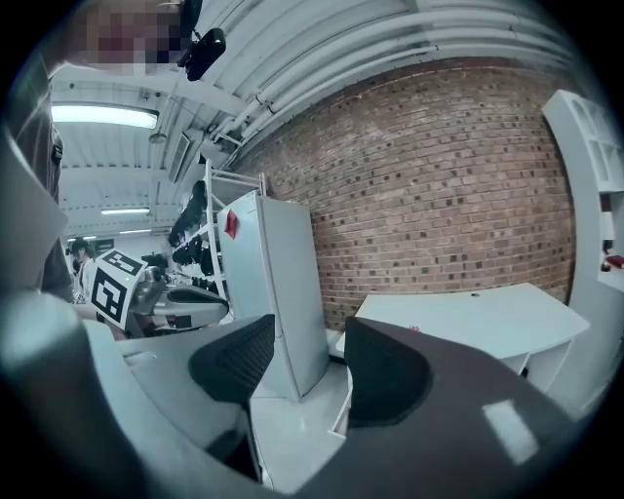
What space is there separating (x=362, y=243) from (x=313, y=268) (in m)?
0.42

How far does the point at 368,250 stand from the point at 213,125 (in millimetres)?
2357

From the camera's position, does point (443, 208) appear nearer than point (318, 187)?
Yes

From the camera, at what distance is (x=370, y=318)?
71.5cm

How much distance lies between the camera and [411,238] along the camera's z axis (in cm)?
84.6

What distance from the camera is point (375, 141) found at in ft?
2.92

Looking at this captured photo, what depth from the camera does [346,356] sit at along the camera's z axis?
8.8cm

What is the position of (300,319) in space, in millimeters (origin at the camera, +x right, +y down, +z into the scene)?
(-66, 510, 951)

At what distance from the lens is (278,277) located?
0.83 m

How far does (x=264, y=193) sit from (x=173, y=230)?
177.4 centimetres

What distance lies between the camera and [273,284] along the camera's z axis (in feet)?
2.61

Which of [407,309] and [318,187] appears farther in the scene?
[318,187]

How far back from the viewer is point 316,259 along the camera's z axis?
4.194 ft

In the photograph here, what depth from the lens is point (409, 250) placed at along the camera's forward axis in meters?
0.86

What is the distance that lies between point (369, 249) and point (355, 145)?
31.57 inches

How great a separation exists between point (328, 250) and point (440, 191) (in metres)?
0.91

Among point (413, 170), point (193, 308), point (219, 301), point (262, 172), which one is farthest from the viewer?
point (262, 172)

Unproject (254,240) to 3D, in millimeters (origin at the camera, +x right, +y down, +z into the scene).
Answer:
(-297, -27, 763)

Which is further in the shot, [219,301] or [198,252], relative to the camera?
[198,252]

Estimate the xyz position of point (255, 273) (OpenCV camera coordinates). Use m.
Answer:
(-0.307, 0.159, 0.795)

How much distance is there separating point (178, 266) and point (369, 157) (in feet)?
10.28

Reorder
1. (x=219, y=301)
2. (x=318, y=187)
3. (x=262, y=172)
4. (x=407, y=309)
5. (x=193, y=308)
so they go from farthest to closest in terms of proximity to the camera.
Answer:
1. (x=262, y=172)
2. (x=318, y=187)
3. (x=407, y=309)
4. (x=219, y=301)
5. (x=193, y=308)

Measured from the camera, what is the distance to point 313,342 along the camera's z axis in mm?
1040
